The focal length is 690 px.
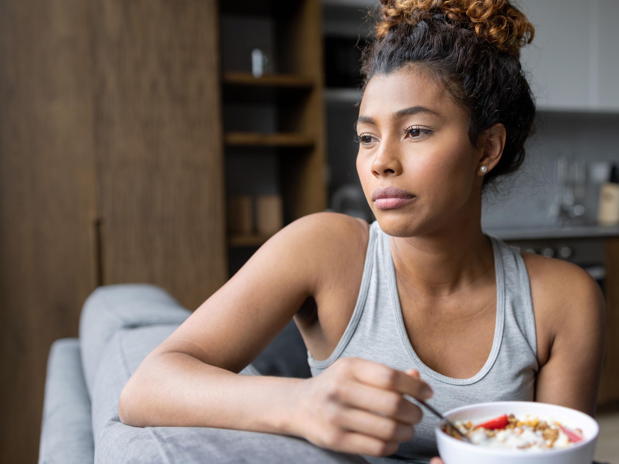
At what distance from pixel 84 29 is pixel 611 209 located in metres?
2.92

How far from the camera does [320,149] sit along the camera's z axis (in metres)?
2.93

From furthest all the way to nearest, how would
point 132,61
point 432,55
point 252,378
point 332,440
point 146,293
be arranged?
point 132,61 > point 146,293 > point 432,55 > point 252,378 > point 332,440

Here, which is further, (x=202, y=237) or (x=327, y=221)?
(x=202, y=237)

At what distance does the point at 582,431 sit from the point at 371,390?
0.59 feet

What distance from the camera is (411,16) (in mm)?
985

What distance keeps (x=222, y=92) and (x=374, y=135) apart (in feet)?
7.37

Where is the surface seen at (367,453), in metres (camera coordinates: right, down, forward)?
(0.05, 0.18, 0.55)

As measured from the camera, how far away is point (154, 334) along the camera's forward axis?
1.08 meters

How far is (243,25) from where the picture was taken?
339 cm

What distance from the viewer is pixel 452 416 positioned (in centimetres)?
59

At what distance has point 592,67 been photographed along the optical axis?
3.57 m

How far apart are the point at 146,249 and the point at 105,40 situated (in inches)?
31.3

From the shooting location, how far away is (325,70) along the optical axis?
3.25 meters

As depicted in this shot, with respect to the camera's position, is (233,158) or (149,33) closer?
(149,33)

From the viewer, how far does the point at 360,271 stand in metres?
1.03

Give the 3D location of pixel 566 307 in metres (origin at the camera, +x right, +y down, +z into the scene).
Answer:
(0.38, 0.11, 0.97)

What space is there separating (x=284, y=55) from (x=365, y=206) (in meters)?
0.84

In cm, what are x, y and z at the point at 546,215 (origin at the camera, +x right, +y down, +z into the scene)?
(139, -10, 393)

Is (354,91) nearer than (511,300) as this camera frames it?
No

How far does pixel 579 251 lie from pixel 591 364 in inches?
93.5

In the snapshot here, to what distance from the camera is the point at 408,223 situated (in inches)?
34.8

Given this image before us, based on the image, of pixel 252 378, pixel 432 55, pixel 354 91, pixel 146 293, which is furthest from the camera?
pixel 354 91
